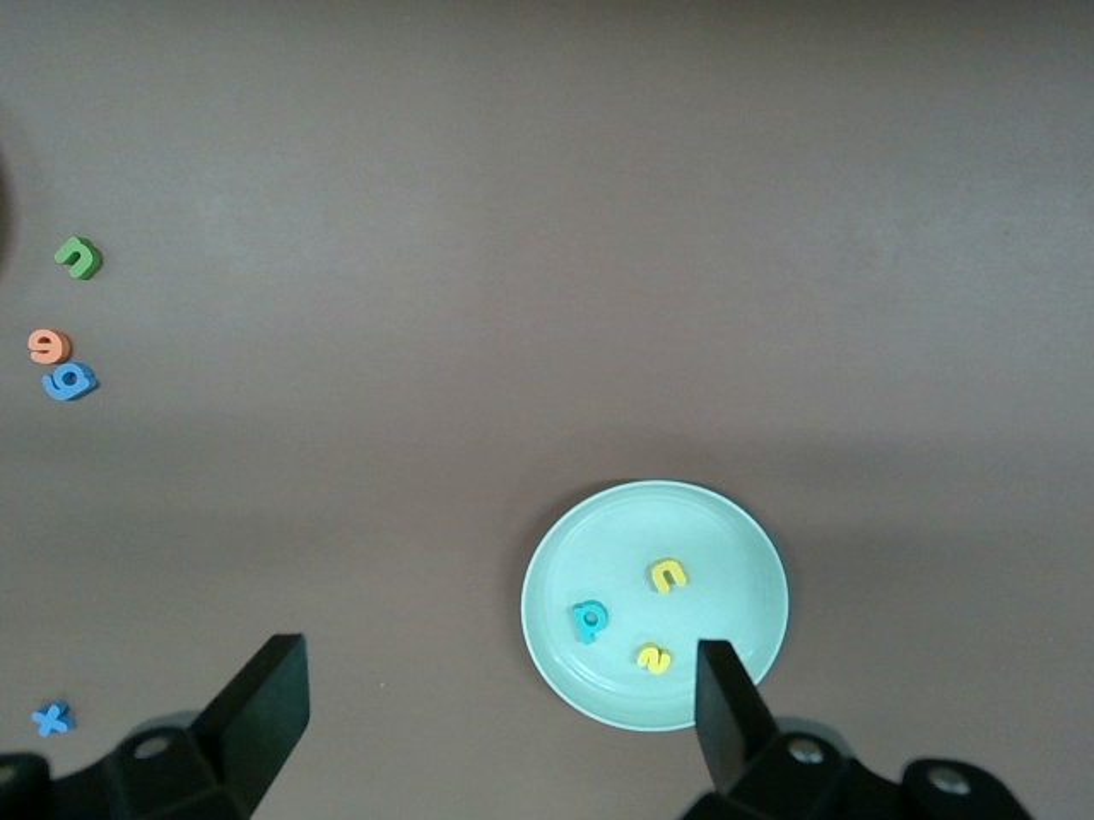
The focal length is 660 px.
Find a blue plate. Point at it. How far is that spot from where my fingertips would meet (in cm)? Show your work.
Where the fingertips would meet: at (507, 653), depth ≈ 16.4 cm
Blue plate: at (594, 610), depth ≈ 50.5 cm
Ahead = object depth - fingertip depth = 50.5 - 16.4 = 34.1 cm
Right of the fingertips ≈ 4.4 cm
Down from the fingertips ≈ 9.2 cm
Straight-line distance = sqrt(ahead^2 + right^2 + down^2) = sqrt(34.1^2 + 4.4^2 + 9.2^2) = 35.6 cm
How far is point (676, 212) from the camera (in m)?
0.47
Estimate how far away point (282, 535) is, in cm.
51.3
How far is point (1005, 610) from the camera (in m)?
0.51
